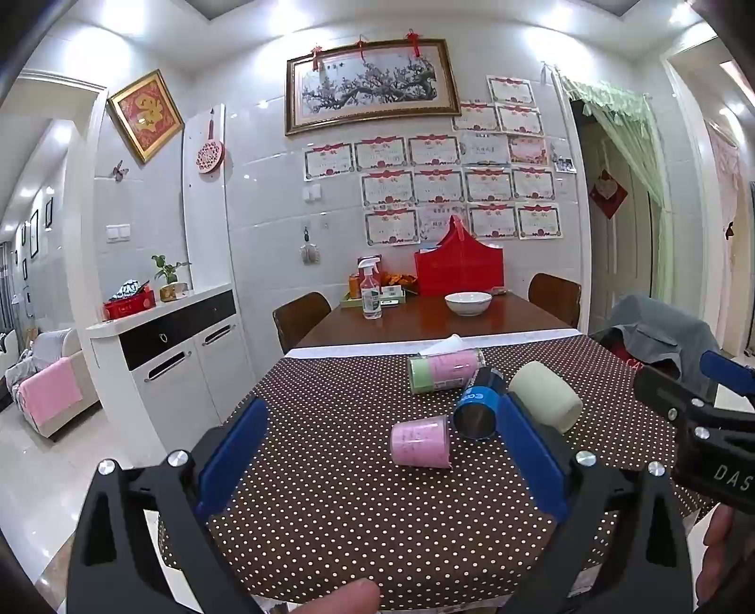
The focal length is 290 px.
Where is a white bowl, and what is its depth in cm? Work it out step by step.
Position in the image: (465, 303)
Edges: (447, 304), (489, 304)
Size in the image = 489 - 447 = 42 px
Actual size ≈ 14.7 cm
Depth = focal length × actual size / size in the image = 290 × 14.7 / 42 = 101.5 cm
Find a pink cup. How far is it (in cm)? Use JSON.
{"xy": [418, 442], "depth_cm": 31.9}
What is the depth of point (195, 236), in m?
1.55
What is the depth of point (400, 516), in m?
0.26
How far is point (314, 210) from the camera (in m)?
1.49
